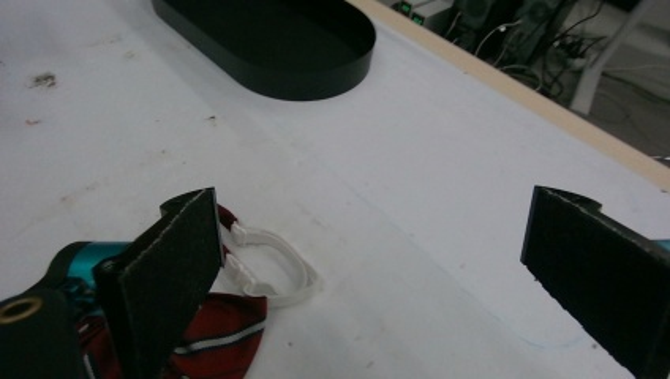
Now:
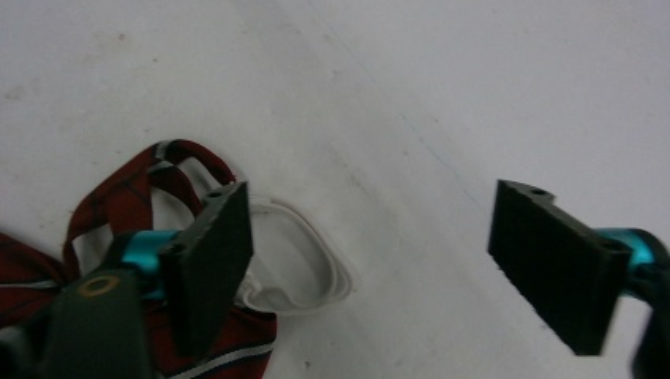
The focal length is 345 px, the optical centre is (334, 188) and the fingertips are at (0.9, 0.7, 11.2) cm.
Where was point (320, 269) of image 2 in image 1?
[295, 278]
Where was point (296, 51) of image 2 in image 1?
[274, 152]
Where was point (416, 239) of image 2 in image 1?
[361, 254]
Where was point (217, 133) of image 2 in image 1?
[224, 199]
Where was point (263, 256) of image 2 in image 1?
[255, 269]
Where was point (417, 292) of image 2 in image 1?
[366, 289]
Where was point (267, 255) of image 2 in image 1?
[258, 270]
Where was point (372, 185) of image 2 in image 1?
[328, 223]
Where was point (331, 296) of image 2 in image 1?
[303, 288]
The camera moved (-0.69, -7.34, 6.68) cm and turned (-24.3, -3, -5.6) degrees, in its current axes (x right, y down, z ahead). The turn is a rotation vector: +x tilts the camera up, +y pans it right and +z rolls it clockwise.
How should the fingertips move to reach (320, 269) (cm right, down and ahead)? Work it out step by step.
Same point in image 1: (295, 278)
Lens distortion: small
Corrected for the turn = (295, 278) rotated by (24.3, 3, 5.6) degrees = (313, 126)
Parallax in y = 126 - 269 = -143 px
Pixels from centre = 126 - 188 = -62 px
Depth = (focal length · move down - pixels from centre · move ahead) / parallax = (345 · (-7.34) - (-62) · 6.68) / (-143) = (-2532.3 - (-414.16)) / (-143) = -2118.14 / (-143) = 14.8 cm
Right of the camera = (x - centre x) · depth / focal length = (320 - 334) · 14.8 / 345 = -0.6 cm
Down from the camera = (y - centre y) · depth / focal length = (269 - 188) · 14.8 / 345 = 3.5 cm
Offset = (right, down, depth) - fingertips = (-0.6, 3.5, 14.8) - (0.9, 0.7, 11.2) = (-1.5, 2.8, 3.6) cm
Would the fingertips close on that exact spot? no
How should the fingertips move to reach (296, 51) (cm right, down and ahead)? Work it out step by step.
Same point in image 1: (274, 152)
Lens distortion: small
Corrected for the turn = (274, 152) rotated by (24.3, 3, 5.6) degrees = (297, -18)
Parallax in y = -18 - 51 = -69 px
Pixels from centre = -18 - 188 = -206 px
Depth = (focal length · move down - pixels from centre · move ahead) / parallax = (345 · (-7.34) - (-206) · 6.68) / (-69) = (-2532.3 - (-1376.08)) / (-69) = -1156.22 / (-69) = 16.8 cm
Right of the camera = (x - centre x) · depth / focal length = (296 - 334) · 16.8 / 345 = -1.9 cm
Down from the camera = (y - centre y) · depth / focal length = (51 - 188) · 16.8 / 345 = -6.7 cm
Offset = (right, down, depth) - fingertips = (-1.9, -6.7, 16.8) - (0.9, 0.7, 11.2) = (-2.8, -7.4, 5.6) cm
Would the fingertips close on that exact spot? no
